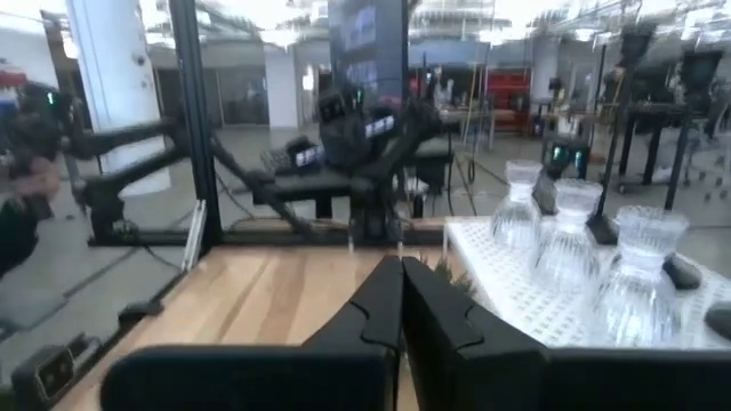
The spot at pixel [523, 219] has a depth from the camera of 16.8 in.
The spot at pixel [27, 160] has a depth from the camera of 25.2 in.
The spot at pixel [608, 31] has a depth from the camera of 165.7 in.
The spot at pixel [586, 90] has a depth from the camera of 173.3 in.
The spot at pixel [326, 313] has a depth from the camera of 22.4 in.
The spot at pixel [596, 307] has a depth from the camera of 11.3 in.
